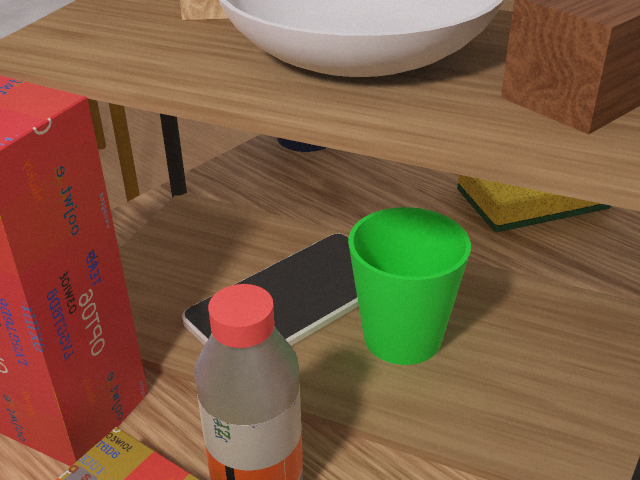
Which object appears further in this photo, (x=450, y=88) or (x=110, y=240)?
(x=110, y=240)

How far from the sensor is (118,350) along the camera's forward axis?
17.82 inches

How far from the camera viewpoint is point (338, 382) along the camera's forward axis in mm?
493

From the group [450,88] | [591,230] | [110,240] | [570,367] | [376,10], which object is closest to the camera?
[450,88]

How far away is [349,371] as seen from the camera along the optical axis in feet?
1.64

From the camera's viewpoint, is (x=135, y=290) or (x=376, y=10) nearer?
(x=376, y=10)

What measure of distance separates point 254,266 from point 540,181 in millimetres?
303

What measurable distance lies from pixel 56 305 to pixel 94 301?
1.16 inches

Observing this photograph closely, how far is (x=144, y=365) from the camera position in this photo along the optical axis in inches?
20.26

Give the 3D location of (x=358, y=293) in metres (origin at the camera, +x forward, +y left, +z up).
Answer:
(0.489, -0.024, -0.033)

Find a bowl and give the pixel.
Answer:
(360, 18)

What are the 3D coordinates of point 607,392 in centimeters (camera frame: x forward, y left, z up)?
(48.3, -17.8, -9.4)

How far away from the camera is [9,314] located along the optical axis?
0.39m

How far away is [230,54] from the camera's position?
0.43m

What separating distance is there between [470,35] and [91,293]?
0.23 m

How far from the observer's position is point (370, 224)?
50.1cm

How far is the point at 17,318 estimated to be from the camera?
38.5 centimetres

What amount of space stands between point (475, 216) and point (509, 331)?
146 millimetres
